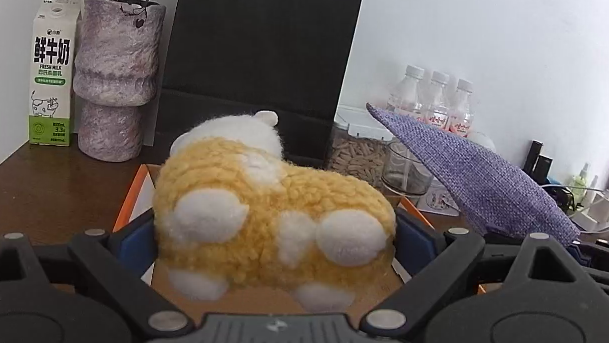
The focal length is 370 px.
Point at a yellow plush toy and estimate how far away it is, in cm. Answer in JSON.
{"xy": [240, 217], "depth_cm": 11.4}
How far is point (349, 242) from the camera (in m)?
0.111
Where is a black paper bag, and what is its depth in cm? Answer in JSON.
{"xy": [260, 36], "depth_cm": 51.3}
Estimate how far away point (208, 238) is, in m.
0.113
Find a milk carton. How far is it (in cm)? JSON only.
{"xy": [52, 41], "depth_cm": 48.1}
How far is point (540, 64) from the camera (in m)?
0.703
